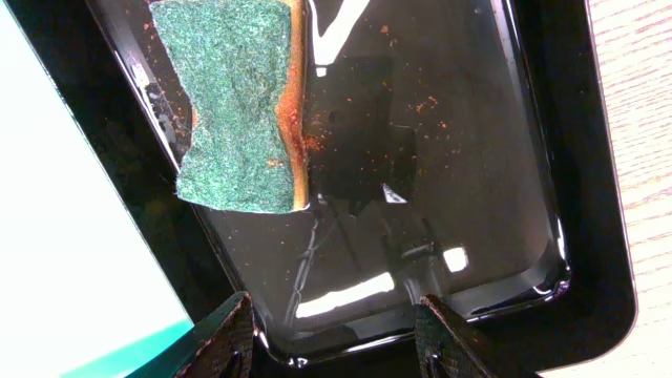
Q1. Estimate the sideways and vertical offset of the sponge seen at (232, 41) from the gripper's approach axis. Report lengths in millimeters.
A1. left by 40 mm, then up by 68 mm

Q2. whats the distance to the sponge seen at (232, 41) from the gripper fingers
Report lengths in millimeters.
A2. 107 mm

